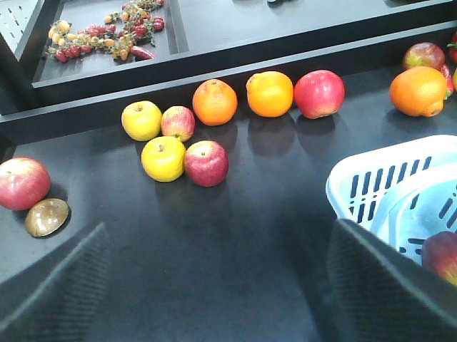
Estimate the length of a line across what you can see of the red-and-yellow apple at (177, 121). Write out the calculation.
Real size ≈ 6.5 cm
Endpoints: (162, 116), (194, 128)
Size in pixels = sqrt((194 - 162)^2 + (128 - 116)^2) = 34 px
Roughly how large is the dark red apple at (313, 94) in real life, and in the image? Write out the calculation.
Real size ≈ 9.3 cm
Endpoints: (294, 99), (344, 87)
Size in pixels = sqrt((344 - 294)^2 + (99 - 87)^2) = 51 px
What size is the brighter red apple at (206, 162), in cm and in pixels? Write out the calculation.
Real size ≈ 8.0 cm
Endpoints: (206, 140), (206, 187)
Size in pixels = 187 - 140 = 47 px
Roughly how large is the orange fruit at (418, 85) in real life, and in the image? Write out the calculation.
Real size ≈ 8.8 cm
Endpoints: (418, 66), (418, 115)
Size in pixels = 115 - 66 = 49 px
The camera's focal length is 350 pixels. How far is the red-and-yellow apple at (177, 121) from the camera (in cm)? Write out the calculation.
Depth = focal length * real size / size in pixels = 350 * 6.5 / 34 = 66.9 cm
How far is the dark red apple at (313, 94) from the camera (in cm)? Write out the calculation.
Depth = focal length * real size / size in pixels = 350 * 9.3 / 51 = 63.8 cm
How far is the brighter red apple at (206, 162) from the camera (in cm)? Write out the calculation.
Depth = focal length * real size / size in pixels = 350 * 8.0 / 47 = 59.6 cm
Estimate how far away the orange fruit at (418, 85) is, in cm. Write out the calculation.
Depth = focal length * real size / size in pixels = 350 * 8.8 / 49 = 62.9 cm
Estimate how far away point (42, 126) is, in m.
0.751
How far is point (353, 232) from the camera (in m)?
0.107
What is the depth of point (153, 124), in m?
0.694
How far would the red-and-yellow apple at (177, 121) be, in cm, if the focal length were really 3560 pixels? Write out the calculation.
Depth = focal length * real size / size in pixels = 3560 * 6.5 / 34 = 680.6 cm
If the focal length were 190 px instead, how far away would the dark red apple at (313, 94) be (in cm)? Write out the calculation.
Depth = focal length * real size / size in pixels = 190 * 9.3 / 51 = 34.6 cm
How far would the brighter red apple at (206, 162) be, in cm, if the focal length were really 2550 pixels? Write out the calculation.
Depth = focal length * real size / size in pixels = 2550 * 8.0 / 47 = 434.0 cm
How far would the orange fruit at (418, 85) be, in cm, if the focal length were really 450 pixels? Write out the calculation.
Depth = focal length * real size / size in pixels = 450 * 8.8 / 49 = 80.8 cm
